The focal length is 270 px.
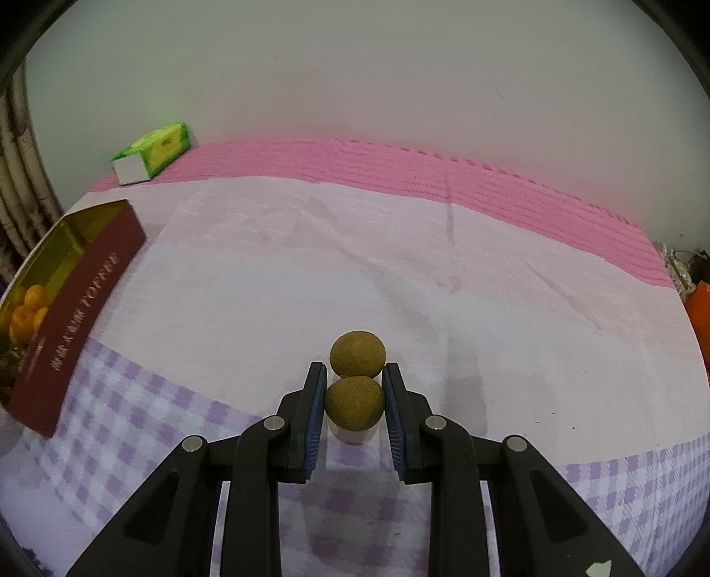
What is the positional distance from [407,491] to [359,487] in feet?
0.080

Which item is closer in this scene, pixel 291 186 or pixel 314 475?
pixel 314 475

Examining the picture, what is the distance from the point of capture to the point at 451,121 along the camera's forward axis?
31.5cm

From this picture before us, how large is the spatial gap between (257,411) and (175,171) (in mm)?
409

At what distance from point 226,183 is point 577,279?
41.2 centimetres

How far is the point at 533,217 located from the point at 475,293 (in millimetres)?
184

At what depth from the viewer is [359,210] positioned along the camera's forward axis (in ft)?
0.823

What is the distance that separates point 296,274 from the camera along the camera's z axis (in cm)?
19.5

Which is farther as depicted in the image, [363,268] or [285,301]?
[363,268]

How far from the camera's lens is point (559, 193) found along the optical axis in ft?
1.073

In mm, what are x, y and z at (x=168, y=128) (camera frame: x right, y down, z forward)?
(-339, -316, 339)

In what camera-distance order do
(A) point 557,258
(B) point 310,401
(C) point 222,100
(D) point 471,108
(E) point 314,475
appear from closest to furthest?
(B) point 310,401, (E) point 314,475, (A) point 557,258, (D) point 471,108, (C) point 222,100

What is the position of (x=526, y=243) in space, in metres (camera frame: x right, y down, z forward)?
(0.180, -0.060, 0.237)

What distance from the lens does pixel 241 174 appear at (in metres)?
0.303

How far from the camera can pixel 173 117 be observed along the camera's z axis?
351mm

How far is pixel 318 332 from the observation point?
166 mm

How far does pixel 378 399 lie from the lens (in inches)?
4.15

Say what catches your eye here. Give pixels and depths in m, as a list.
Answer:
- small tan-brown round fruit [353,403]: 0.102 m
- pink mat [488,187]: 0.305 m
